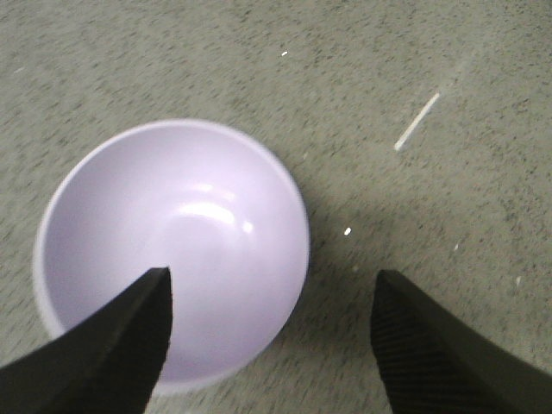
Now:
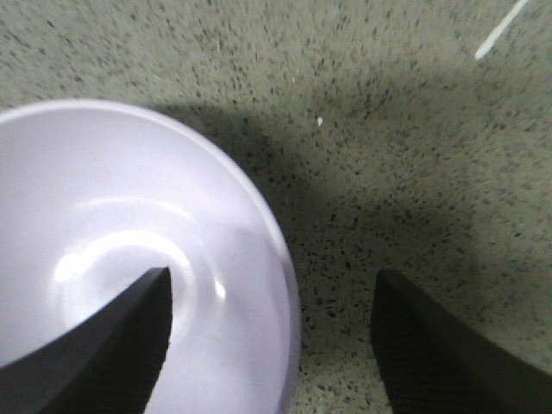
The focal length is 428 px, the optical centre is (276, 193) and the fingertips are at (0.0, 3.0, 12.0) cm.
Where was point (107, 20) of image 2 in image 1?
[175, 87]
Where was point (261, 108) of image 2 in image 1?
[270, 145]
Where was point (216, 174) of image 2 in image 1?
[258, 166]
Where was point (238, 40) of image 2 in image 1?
[256, 106]
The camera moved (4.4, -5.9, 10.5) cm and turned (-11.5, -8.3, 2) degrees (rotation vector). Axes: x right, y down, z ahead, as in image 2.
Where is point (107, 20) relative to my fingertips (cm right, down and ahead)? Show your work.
Match in image 1: (175, 87)
Lens distortion: small
Without the rotation = (175, 87) rotated by (11.5, 8.3, -2) degrees = (229, -4)
Shift in x = 229 − 107 = 122 px
Pixels from centre = 229 − 276 = -47 px
Depth = (focal length × move right − pixels from centre × move ahead) ÷ shift = (428 × 4.4 − (-47) × 10.5) ÷ 122 = (1883.2 − (-493.5)) ÷ 122 = 2376.7 ÷ 122 = 19.5 cm
Right of the camera = (x − centre x) × depth ÷ focal length = (107 − 276) × 19.5 ÷ 428 = -7.7 cm
Down from the camera = (y − centre y) × depth ÷ focal length = (20 − 193) × 19.5 ÷ 428 = -7.9 cm
From the fingertips = (right, down, depth) − fingertips = (-7.7, -7.9, 19.5) − (0.0, 3.0, 12.0) = (-7.7, -10.9, 7.5) cm
Between the fingers? no
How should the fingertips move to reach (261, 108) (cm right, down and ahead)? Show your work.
Match in image 1: (270, 145)
Lens distortion: small
Without the rotation = (270, 145) rotated by (11.5, 8.3, -2) degrees = (330, 53)
Shift in x = 330 − 261 = 69 px
Pixels from centre = 330 − 276 = 54 px
Depth = (focal length × move right − pixels from centre × move ahead) ÷ shift = (428 × 4.4 − 54 × 10.5) ÷ 69 = (1883.2 − 567) ÷ 69 = 1316.2 ÷ 69 = 19.1 cm
Right of the camera = (x − centre x) × depth ÷ focal length = (261 − 276) × 19.1 ÷ 428 = -0.7 cm
Down from the camera = (y − centre y) × depth ÷ focal length = (108 − 193) × 19.1 ÷ 428 = -3.8 cm
From the fingertips = (right, down, depth) − fingertips = (-0.7, -3.8, 19.1) − (0.0, 3.0, 12.0) = (-0.7, -6.8, 7.1) cm
Between the fingers? no
